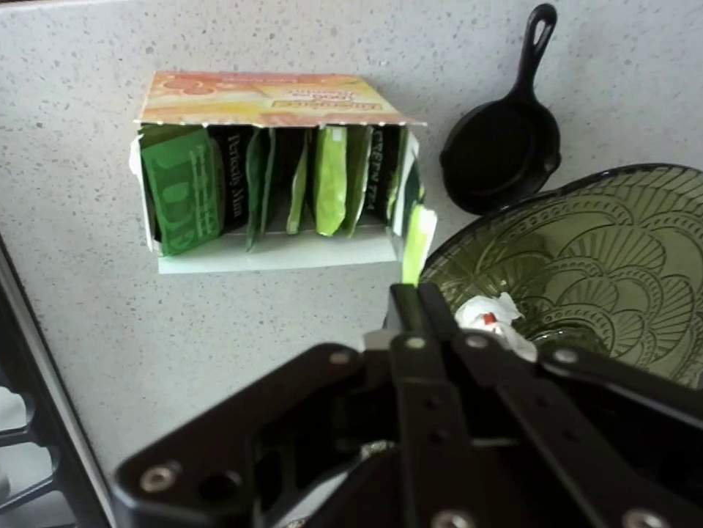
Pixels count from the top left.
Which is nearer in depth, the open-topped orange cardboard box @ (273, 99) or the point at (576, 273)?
open-topped orange cardboard box @ (273, 99)
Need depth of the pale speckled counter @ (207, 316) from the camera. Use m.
0.448
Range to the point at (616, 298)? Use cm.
39.2
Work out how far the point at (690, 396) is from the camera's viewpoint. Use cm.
11.1
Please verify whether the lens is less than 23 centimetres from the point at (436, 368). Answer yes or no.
yes
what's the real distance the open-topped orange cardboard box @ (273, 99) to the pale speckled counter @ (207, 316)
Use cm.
21.8
